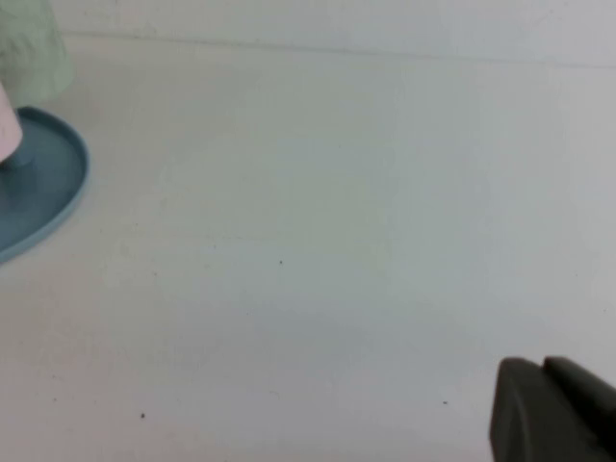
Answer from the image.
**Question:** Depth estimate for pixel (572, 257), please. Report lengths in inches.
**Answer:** 14.5 in

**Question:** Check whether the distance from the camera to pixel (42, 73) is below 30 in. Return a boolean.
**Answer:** true

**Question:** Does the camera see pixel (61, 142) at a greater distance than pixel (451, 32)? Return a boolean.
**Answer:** false

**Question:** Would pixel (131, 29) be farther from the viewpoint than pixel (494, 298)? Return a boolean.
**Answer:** true

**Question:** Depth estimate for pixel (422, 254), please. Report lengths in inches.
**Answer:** 14.1 in

